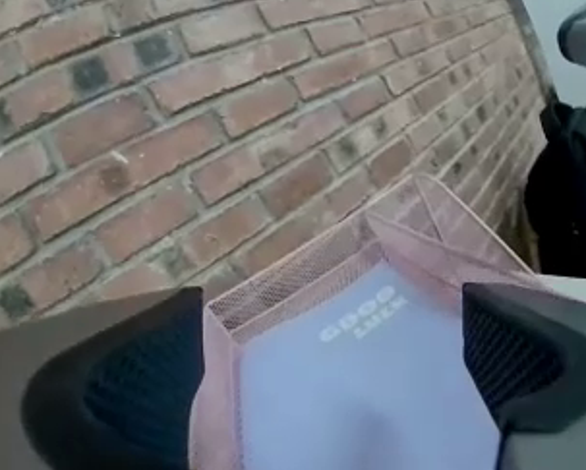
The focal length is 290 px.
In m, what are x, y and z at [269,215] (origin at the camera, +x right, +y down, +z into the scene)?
(-0.031, -0.025, 0.390)

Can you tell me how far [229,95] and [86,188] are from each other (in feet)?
0.651

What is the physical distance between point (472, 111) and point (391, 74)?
0.928ft

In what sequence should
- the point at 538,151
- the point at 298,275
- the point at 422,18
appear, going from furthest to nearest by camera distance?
1. the point at 538,151
2. the point at 422,18
3. the point at 298,275

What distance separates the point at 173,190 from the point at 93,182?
88mm

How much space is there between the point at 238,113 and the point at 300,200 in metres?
0.143

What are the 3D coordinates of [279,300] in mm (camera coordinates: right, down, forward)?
(-18, 86, 398)

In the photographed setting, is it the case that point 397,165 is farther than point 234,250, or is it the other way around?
point 397,165

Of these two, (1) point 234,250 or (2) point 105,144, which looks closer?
(2) point 105,144

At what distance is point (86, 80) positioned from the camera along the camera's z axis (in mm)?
272

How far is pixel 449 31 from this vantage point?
513mm

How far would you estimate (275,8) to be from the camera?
34.3cm

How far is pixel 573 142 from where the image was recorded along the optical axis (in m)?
0.377

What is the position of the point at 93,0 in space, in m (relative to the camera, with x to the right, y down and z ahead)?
(-0.256, -0.251, 0.251)

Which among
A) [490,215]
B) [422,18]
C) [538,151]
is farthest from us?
[538,151]

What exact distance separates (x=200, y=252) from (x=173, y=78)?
0.688 feet

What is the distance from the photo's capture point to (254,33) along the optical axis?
1.115ft

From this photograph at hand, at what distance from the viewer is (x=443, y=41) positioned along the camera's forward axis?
0.505 meters

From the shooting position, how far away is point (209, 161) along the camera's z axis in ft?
1.140

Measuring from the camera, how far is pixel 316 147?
404 millimetres

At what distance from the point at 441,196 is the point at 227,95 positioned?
0.977 ft

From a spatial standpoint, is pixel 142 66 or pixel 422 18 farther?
pixel 422 18

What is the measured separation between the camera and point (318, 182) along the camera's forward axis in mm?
414
